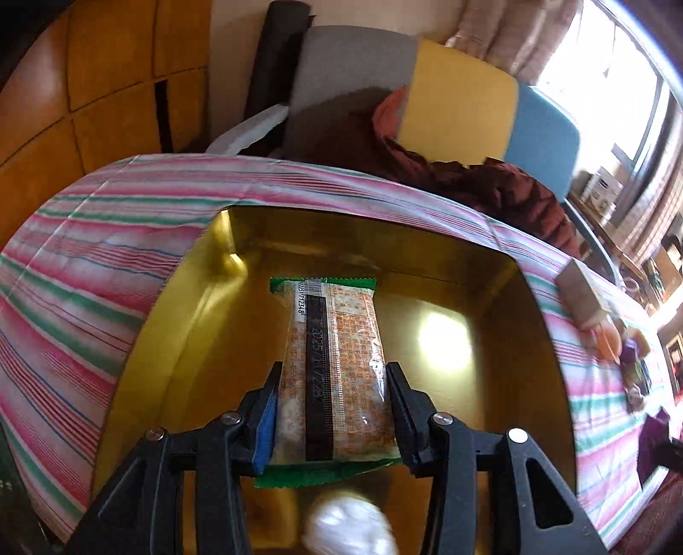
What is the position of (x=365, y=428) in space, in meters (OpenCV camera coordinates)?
(0.011, 0.049, 0.089)

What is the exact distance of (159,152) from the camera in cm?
72.5

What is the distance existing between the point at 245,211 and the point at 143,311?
0.125 meters

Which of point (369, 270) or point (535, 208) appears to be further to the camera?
point (535, 208)

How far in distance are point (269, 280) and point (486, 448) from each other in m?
0.197

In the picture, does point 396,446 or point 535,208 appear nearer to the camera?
point 396,446

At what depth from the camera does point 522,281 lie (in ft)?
0.634

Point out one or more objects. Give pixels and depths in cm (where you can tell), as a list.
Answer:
- gold-lined box [179, 324]: 16.0 cm
- white wrapped sweet [348, 527]

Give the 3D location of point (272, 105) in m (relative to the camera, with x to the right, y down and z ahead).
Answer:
(-0.228, -0.686, 0.733)

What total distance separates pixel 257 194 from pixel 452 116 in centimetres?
74.9

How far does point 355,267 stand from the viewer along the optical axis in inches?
9.37

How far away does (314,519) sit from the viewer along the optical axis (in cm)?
8.9

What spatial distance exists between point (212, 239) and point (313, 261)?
9.2 cm

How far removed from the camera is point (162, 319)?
139 mm

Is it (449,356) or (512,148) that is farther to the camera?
(512,148)

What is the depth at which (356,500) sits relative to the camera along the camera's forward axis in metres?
0.108

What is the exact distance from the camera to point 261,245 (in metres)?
0.232

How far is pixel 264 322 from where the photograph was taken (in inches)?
7.56
